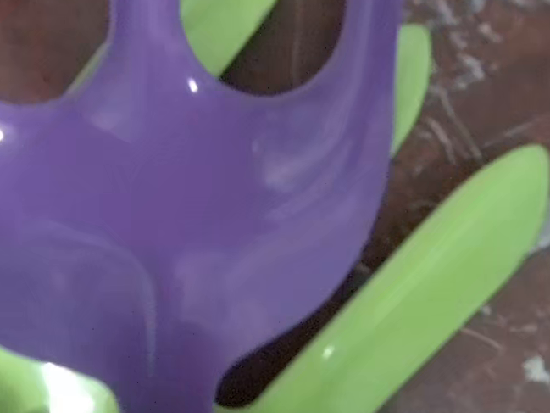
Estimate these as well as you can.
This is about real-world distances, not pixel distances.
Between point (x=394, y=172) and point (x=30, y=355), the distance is 2.5 in.
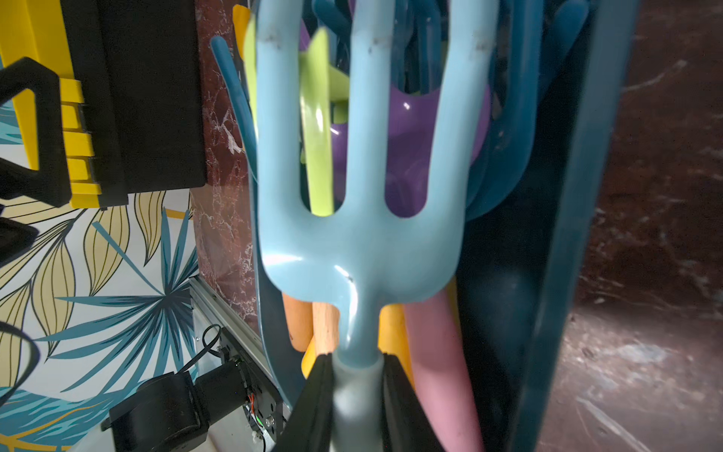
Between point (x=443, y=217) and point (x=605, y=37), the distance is 1.9 in.
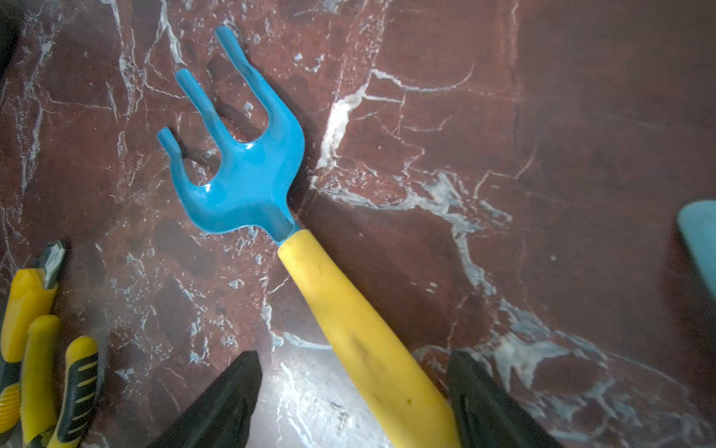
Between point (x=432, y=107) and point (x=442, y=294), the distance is 3.0 in.
